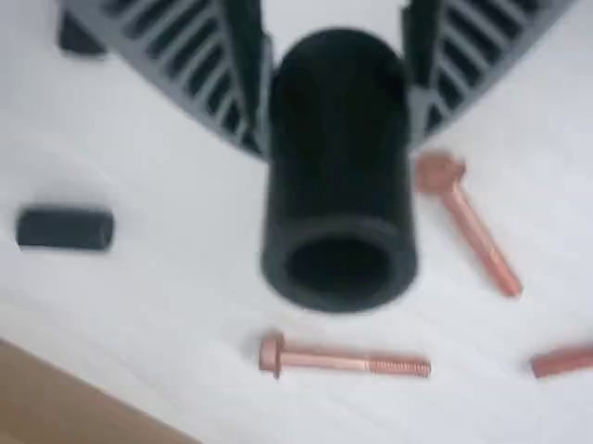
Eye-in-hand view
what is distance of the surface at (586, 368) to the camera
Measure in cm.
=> 23.1
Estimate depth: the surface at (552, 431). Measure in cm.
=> 22.6
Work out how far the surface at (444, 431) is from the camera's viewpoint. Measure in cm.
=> 23.4
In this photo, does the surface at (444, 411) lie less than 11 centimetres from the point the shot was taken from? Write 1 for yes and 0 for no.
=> 0
